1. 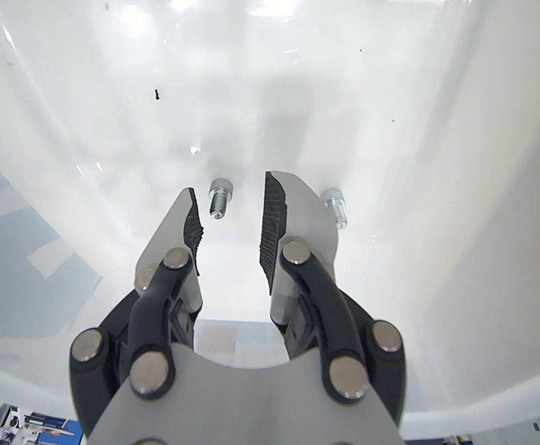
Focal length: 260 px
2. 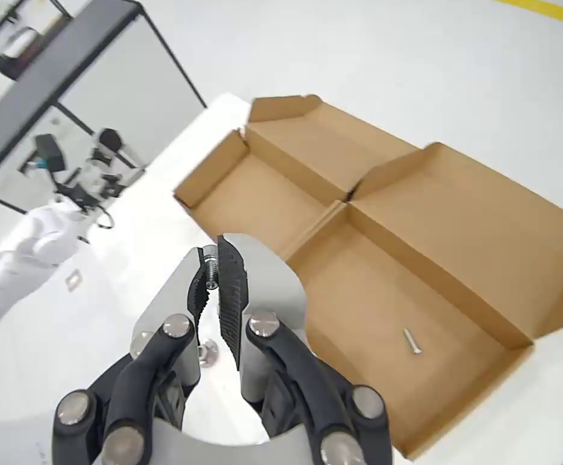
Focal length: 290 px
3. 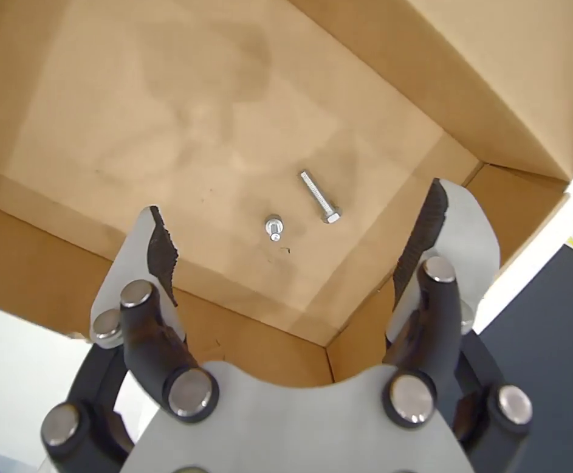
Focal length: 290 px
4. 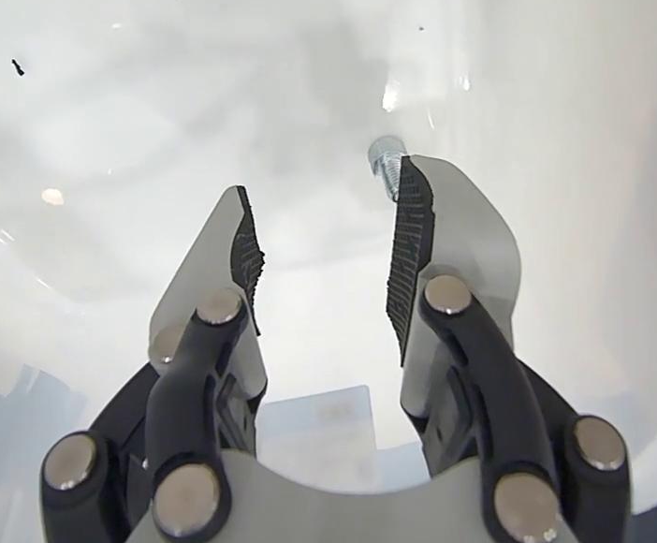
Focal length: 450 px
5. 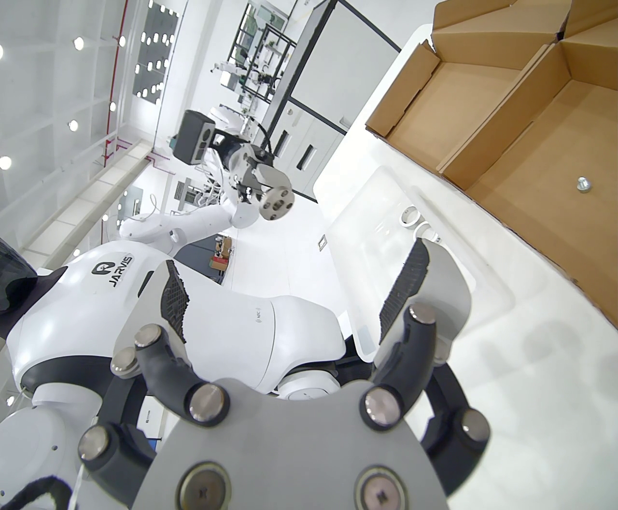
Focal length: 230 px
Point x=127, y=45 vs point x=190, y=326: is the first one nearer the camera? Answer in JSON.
{"result": false}

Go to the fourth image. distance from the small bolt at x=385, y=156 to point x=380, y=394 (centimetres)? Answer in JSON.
{"result_cm": 20.3}

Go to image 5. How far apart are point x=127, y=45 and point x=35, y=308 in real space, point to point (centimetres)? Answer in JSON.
{"result_cm": 663.5}

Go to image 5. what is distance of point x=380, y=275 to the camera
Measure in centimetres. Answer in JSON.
{"result_cm": 48.4}

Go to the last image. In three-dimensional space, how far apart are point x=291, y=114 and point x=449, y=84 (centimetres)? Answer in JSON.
{"result_cm": 62.4}

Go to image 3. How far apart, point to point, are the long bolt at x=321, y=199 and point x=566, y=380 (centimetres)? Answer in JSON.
{"result_cm": 85.8}

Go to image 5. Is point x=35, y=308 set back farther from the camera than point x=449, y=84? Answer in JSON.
{"result": false}

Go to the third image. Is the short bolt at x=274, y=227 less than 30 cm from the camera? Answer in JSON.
{"result": true}

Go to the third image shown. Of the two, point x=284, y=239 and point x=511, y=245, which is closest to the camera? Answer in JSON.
{"result": "point x=511, y=245"}

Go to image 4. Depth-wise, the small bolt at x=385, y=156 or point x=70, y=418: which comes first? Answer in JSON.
{"result": "small bolt at x=385, y=156"}

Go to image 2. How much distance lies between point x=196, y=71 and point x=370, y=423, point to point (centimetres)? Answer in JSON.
{"result_cm": 253.1}

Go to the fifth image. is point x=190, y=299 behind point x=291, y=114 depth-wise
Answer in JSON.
{"result": false}

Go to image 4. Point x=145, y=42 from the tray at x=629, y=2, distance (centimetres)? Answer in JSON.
{"result_cm": 12.9}

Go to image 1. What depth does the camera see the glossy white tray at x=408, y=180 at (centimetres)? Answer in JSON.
{"result_cm": 13.8}

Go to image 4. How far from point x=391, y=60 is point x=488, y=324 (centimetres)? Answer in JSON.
{"result_cm": 7.5}

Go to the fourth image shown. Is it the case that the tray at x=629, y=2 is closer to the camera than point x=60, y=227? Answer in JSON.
{"result": true}

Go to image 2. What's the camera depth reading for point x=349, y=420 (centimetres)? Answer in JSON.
{"result_cm": 6.5}

